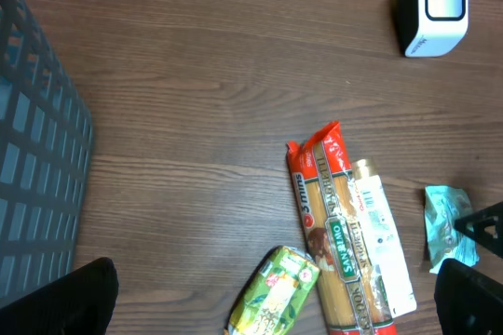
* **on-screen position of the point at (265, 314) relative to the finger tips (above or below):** Below.
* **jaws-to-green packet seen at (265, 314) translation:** Left 0.6 cm, down 23.4 cm, forward 16.8 cm.
